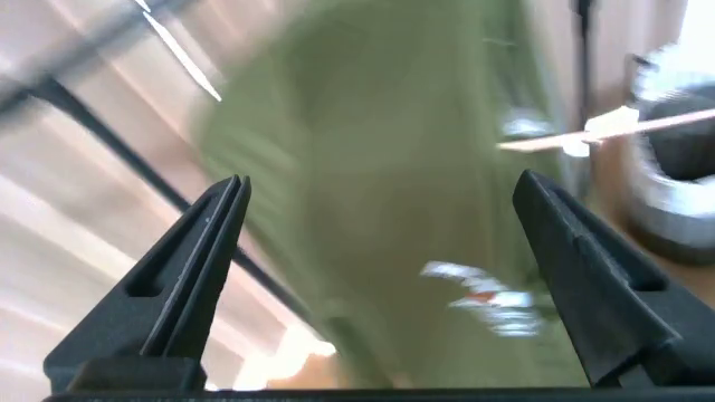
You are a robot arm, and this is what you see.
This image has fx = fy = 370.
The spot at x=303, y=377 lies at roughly 1289 millimetres from the camera.
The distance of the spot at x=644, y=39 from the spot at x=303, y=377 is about 1589 millimetres.
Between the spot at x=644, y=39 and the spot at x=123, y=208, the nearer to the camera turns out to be the spot at x=123, y=208.
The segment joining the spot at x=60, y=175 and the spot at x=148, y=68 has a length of 291 millimetres.
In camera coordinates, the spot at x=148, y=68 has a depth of 682 millimetres.
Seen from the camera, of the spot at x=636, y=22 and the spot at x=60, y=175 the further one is the spot at x=636, y=22.
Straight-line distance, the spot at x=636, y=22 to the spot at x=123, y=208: 1513 millimetres.
